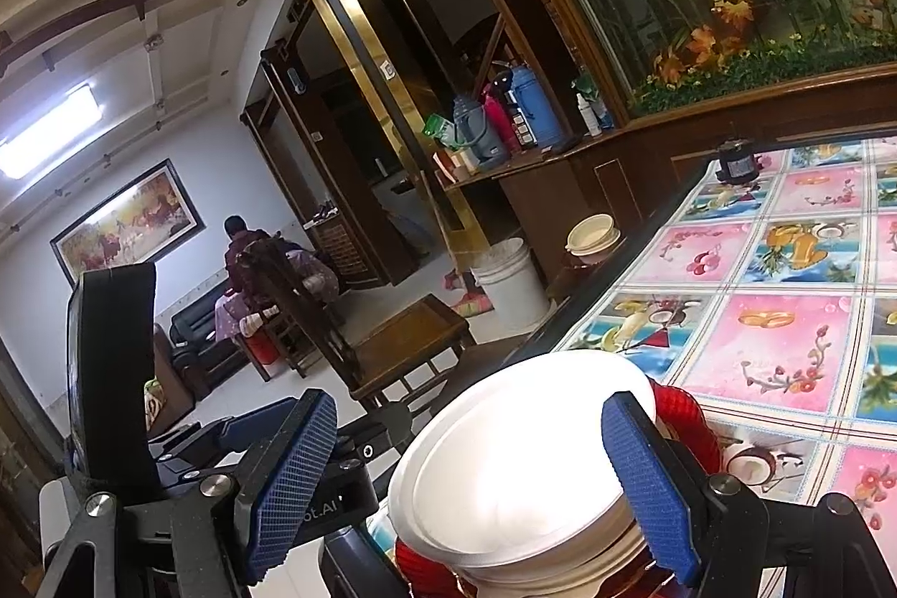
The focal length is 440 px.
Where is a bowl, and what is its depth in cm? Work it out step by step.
Position in the image: (594, 229)
Edges: (566, 248), (612, 217)
Size in pixels = sqrt((612 - 566)^2 + (248 - 217)^2) = 55 px
True size: about 15.8 cm
Distance = focal length * true size / size in pixels = 440 * 15.8 / 55 = 126.4 cm
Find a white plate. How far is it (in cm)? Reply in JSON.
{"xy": [510, 472], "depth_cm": 25.7}
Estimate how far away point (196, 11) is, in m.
2.598
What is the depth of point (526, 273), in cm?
208.8
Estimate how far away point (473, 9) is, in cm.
429.0
